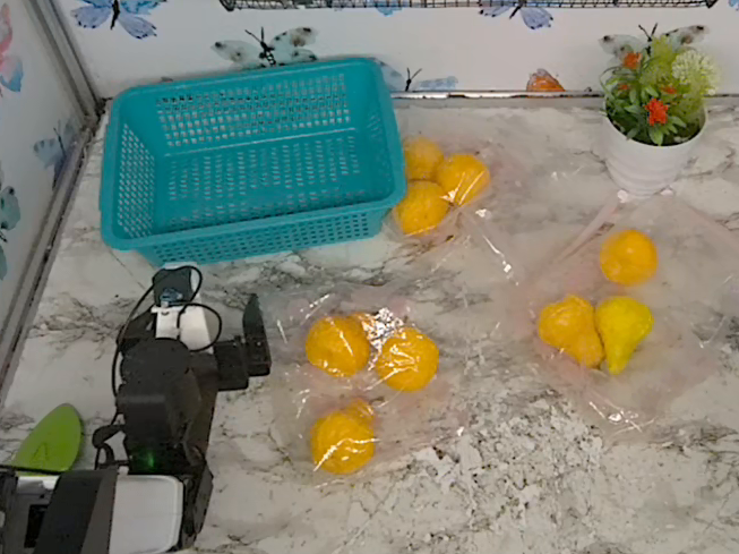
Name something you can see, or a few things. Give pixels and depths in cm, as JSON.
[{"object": "clear bag of lemons front", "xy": [361, 376], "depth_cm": 90.4}, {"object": "white pot artificial plant", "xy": [656, 109], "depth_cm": 101.4}]
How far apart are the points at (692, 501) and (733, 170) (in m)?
0.467
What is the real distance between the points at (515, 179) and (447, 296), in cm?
20.1
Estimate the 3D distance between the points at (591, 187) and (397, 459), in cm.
44.6
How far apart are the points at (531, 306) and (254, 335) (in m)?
0.328
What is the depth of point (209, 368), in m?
0.807
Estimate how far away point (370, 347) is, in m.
0.911
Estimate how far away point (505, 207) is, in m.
1.121
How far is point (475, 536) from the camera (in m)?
0.853
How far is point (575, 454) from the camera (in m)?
0.907
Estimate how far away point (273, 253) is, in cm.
105.4
